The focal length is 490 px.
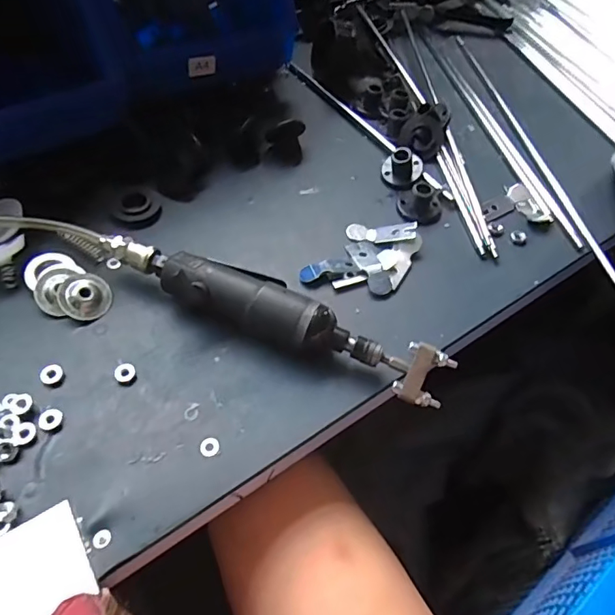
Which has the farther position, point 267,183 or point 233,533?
point 267,183

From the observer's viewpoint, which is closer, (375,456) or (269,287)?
(269,287)

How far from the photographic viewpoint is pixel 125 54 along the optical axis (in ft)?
1.493

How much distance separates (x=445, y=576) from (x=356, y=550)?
37.2 cm

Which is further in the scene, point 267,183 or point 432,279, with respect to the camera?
point 267,183

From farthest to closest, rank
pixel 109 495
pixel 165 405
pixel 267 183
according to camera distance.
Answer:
1. pixel 267 183
2. pixel 165 405
3. pixel 109 495

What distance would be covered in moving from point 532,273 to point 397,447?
366mm

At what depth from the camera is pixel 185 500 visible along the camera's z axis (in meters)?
0.312

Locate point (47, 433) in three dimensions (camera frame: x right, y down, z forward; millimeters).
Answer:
(-176, 86, 332)

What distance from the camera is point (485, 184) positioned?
20.54 inches

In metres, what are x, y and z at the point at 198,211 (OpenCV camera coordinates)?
(-0.103, -0.091, 0.464)

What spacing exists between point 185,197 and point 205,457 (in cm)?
25.6

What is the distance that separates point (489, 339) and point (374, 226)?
1.056 feet

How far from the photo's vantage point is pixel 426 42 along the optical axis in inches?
26.95

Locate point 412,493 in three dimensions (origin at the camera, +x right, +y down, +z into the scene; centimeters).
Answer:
(14.9, 26.4, 69.6)

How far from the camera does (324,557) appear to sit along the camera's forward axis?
354 millimetres

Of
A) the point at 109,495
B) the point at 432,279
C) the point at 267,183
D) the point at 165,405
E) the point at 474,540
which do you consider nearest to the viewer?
the point at 109,495

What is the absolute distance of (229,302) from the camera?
1.197 ft

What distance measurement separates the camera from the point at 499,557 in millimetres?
642

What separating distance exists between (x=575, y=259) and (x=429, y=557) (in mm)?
444

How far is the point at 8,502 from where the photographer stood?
0.303 m

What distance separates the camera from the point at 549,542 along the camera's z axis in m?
0.602

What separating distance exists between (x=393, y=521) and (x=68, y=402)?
1.648ft
